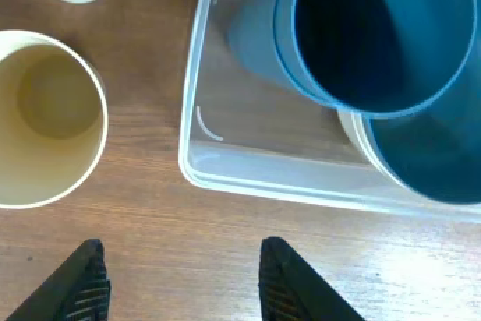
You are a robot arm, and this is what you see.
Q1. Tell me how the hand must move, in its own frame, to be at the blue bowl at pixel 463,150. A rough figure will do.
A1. right 9 inches, then down 5 inches, then forward 10 inches

